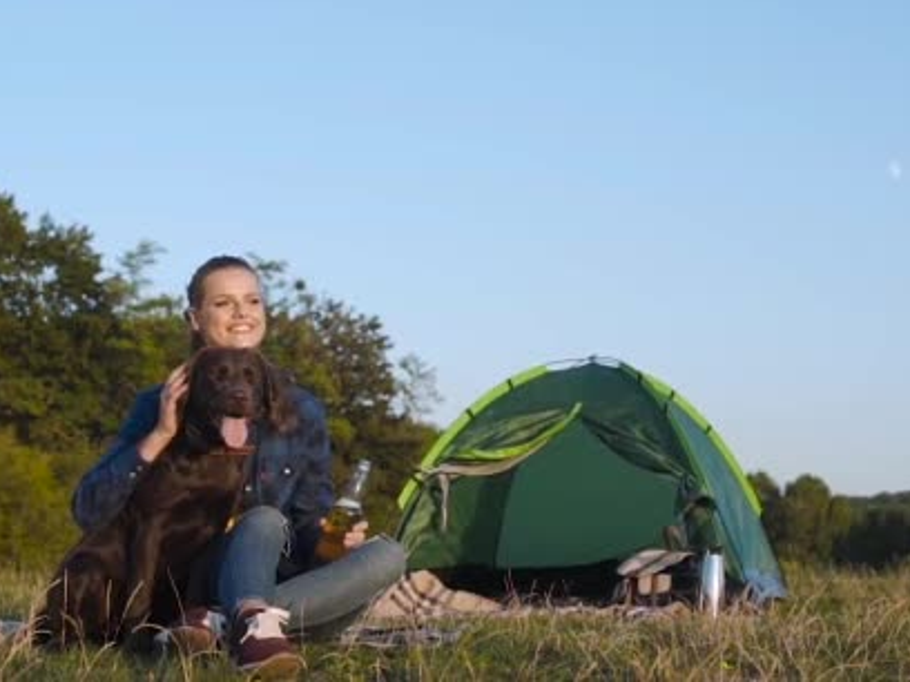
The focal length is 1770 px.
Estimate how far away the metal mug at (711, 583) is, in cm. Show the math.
Endpoints: (713, 551), (710, 614)
Actual size ≈ 31.8 cm
Size in the image = √((713 - 710)² + (614 - 551)²) = 63 px
Distance = focal length × actual size / size in the image = 1770 × 31.8 / 63 = 893.4 cm
